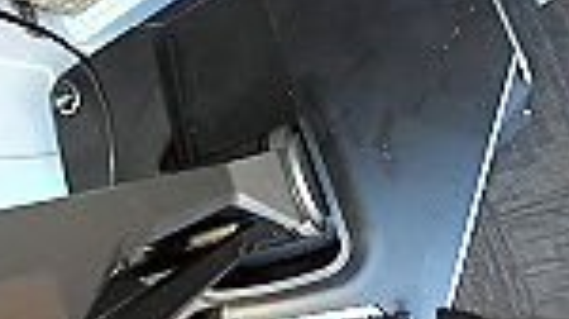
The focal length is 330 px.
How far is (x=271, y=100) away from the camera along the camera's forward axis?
1.505 feet

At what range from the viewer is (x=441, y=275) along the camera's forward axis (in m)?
0.363

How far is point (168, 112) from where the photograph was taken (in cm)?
48.5

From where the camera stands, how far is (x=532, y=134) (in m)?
0.577

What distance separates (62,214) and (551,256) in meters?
0.730

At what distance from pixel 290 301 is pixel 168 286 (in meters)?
0.272

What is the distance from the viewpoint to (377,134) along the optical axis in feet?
1.265

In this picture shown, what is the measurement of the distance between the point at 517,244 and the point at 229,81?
0.572 metres

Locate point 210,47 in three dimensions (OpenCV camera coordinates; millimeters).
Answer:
(-114, -172, 507)

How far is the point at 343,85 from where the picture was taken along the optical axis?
0.400m

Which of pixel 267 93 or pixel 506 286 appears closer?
pixel 267 93

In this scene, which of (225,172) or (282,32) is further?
(282,32)

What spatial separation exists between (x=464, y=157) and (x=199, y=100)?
1.188 feet

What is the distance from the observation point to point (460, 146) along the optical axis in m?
0.359

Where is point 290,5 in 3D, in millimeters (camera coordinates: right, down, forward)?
(7, -198, 427)

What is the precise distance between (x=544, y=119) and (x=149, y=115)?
64.9cm

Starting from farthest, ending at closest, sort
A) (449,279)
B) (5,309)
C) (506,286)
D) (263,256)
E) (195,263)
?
(506,286), (263,256), (449,279), (195,263), (5,309)

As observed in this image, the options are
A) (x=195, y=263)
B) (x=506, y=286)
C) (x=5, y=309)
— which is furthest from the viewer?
(x=506, y=286)

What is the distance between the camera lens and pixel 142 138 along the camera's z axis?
1.624 feet

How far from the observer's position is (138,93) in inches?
19.74

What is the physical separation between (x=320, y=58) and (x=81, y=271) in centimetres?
35.7

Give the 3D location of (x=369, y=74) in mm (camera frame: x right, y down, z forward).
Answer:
(100, -100, 391)
